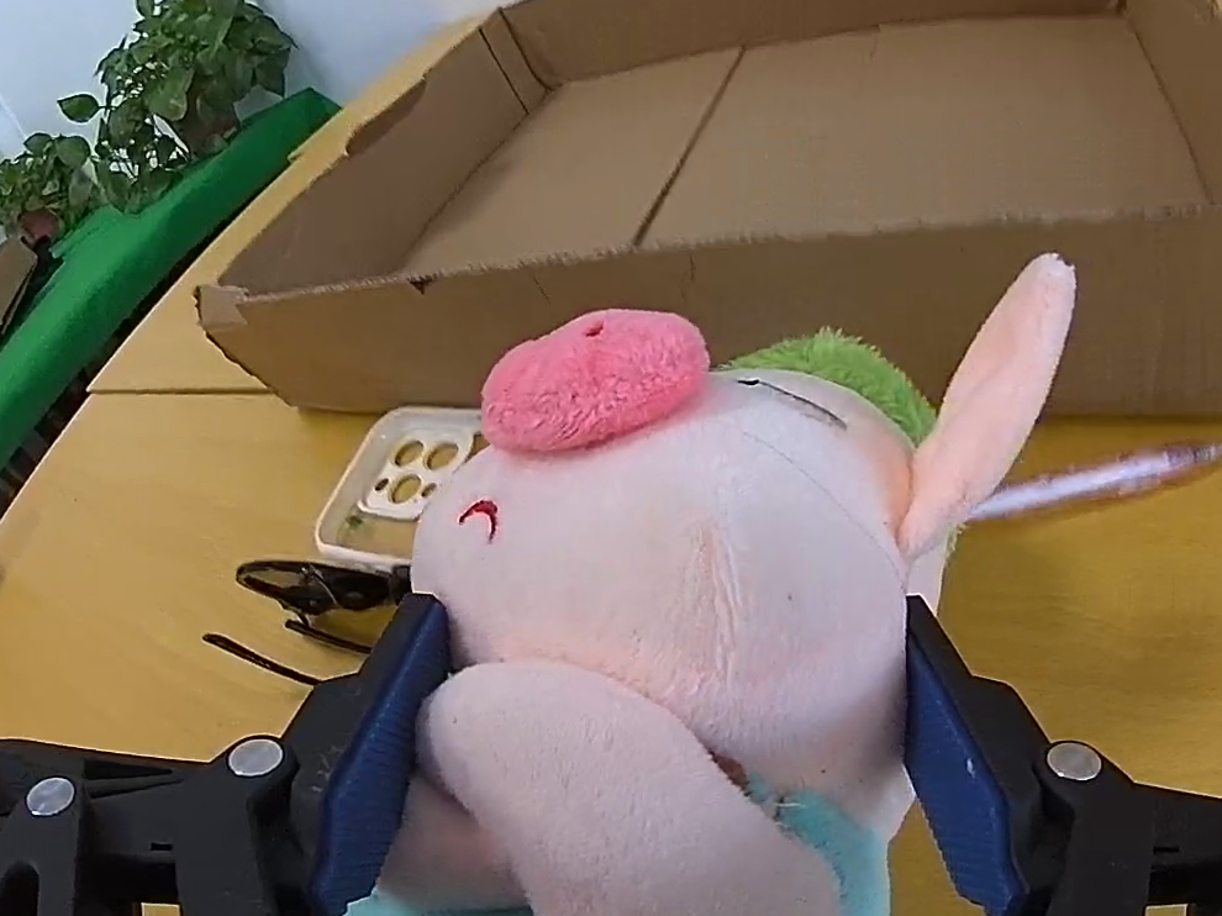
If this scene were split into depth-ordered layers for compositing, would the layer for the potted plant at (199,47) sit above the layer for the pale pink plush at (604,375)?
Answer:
no
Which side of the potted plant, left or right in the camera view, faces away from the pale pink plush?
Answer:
left
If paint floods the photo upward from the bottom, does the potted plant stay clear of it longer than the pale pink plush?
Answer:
yes
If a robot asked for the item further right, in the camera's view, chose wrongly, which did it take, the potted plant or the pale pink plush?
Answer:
the potted plant
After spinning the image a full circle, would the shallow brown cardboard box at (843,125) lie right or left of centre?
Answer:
right
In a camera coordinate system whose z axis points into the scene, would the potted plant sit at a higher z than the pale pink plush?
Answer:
yes
